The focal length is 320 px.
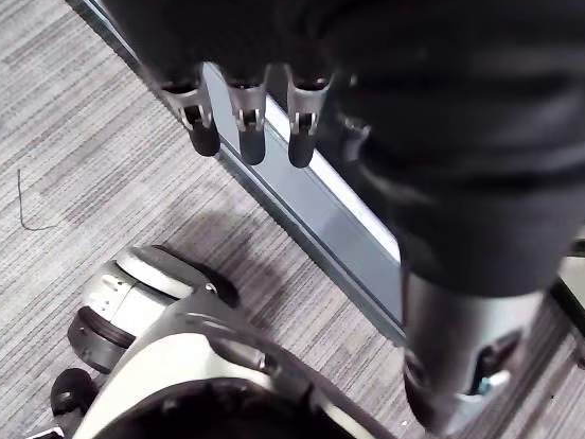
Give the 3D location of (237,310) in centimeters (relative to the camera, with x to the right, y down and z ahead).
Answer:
(-9.7, 16.2, 56.2)

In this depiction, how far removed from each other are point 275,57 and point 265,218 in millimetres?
513

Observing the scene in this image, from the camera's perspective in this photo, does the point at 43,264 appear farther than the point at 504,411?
No

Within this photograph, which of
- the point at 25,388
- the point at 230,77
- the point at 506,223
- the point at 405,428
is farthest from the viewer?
the point at 405,428

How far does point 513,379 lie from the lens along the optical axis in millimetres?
679

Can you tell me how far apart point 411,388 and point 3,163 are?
0.64 m

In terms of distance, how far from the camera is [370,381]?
0.61 metres

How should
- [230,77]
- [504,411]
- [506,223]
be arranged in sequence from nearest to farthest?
[506,223] → [230,77] → [504,411]

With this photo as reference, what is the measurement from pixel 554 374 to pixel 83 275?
0.98 metres

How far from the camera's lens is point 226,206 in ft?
1.89

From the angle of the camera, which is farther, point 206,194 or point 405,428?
point 405,428

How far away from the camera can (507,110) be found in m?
0.05

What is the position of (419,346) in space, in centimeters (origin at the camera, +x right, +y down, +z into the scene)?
(3.7, 3.7, 9.2)

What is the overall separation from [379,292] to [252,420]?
42.6cm

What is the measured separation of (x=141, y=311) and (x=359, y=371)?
50.7cm

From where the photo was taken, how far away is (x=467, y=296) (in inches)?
3.01

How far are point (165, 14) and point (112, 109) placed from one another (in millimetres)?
561

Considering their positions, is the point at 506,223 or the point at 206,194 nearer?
the point at 506,223

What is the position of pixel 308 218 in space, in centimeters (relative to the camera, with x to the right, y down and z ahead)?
(2.4, 0.0, 47.7)

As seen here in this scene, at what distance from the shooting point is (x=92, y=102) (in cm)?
53.8

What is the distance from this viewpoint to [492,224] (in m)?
0.06

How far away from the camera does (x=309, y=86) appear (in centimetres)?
12.8

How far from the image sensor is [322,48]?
65 millimetres
